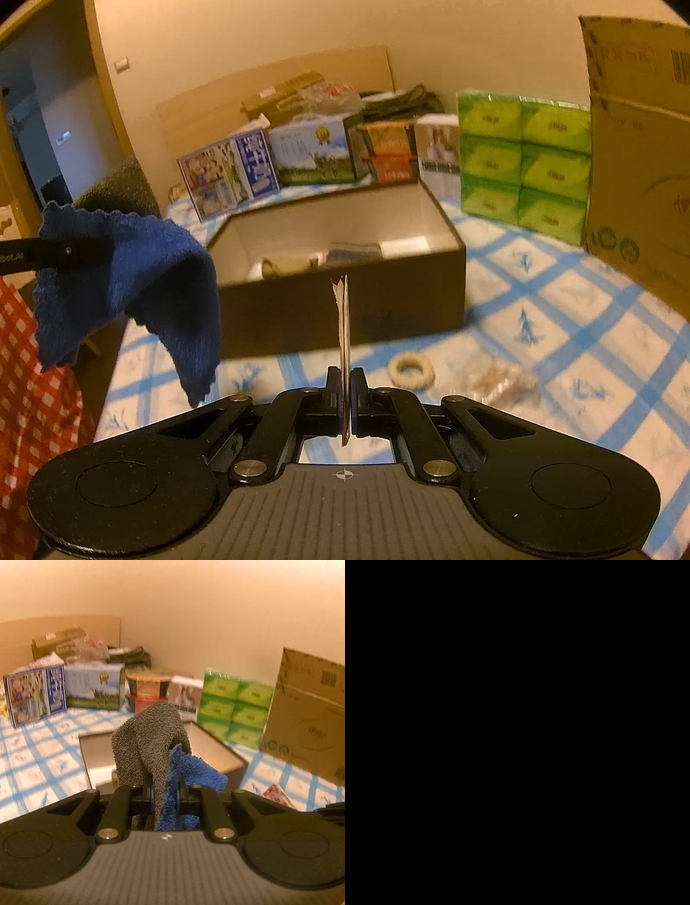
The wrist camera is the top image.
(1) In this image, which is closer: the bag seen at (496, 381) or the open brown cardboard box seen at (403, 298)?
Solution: bag
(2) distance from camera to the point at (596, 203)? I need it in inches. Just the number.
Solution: 15.0
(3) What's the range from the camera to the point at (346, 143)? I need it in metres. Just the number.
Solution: 0.811
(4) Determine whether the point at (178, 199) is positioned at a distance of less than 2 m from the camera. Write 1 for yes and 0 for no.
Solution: 1
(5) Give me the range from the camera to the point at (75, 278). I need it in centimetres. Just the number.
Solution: 15.0
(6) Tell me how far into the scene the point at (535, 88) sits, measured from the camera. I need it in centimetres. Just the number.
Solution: 80.2
